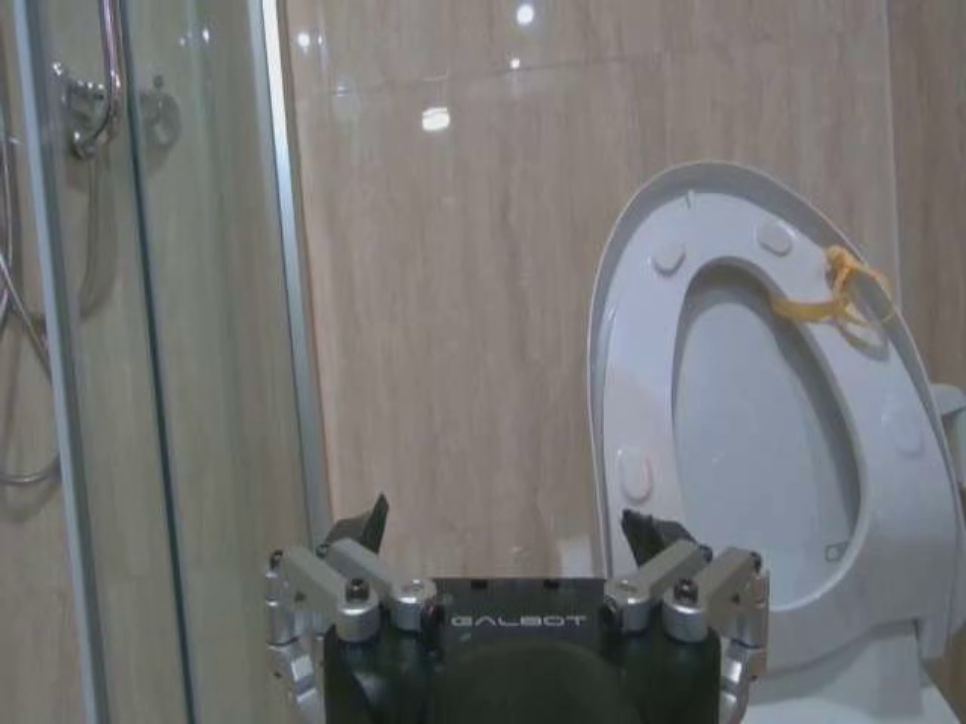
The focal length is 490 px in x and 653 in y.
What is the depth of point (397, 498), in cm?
84.4
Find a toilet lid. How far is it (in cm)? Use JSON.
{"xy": [773, 433], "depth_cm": 59.0}
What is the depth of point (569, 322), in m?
0.853
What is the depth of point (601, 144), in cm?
84.9
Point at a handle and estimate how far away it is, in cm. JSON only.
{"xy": [115, 83], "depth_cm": 44.8}
